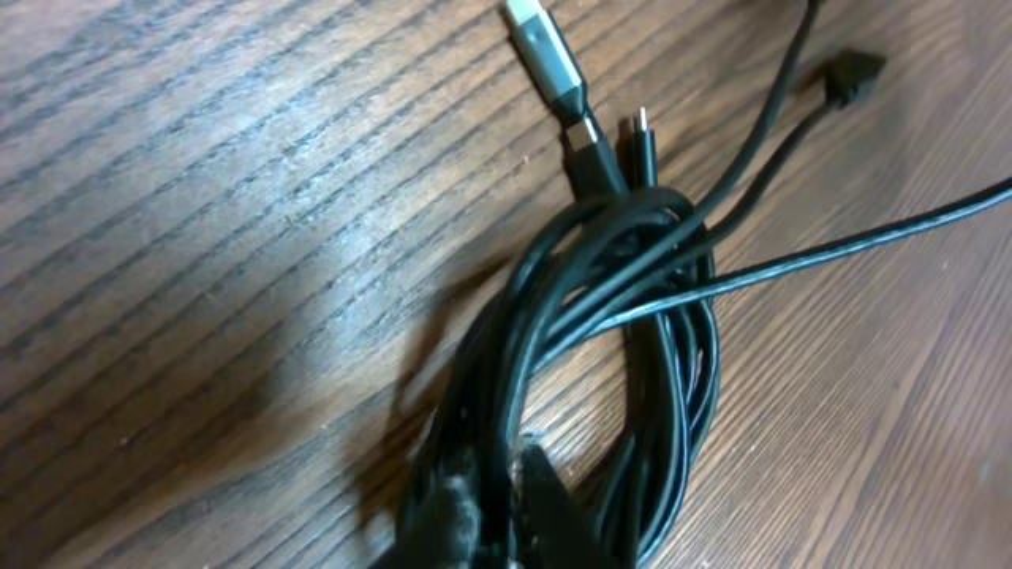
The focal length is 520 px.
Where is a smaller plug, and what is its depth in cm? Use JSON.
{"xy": [856, 68], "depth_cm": 19.8}
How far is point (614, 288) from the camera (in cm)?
12.6
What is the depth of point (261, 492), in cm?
10.9
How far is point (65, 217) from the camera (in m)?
0.094
